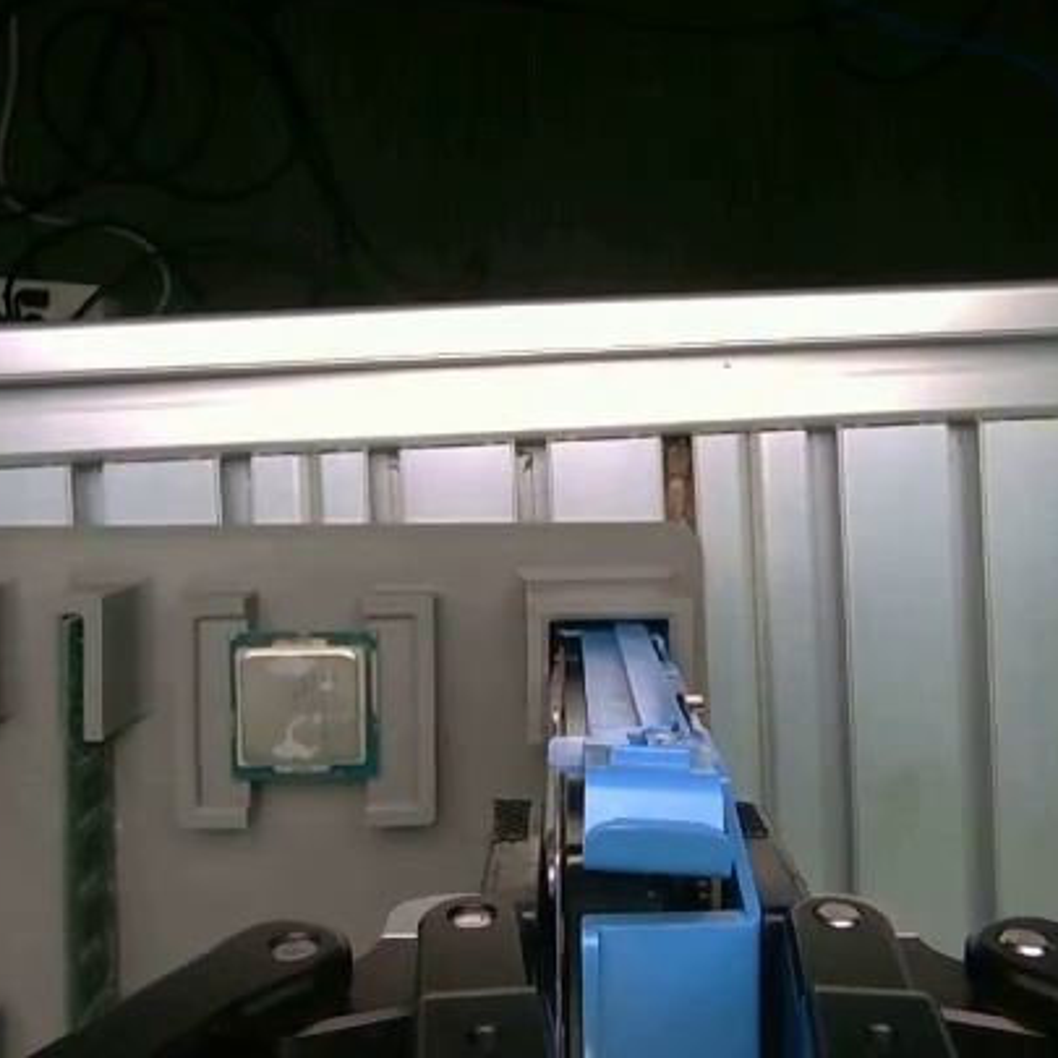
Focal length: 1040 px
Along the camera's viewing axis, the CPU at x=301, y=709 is 259 mm out.
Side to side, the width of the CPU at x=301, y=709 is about 36 mm.
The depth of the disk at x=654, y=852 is 124 mm.
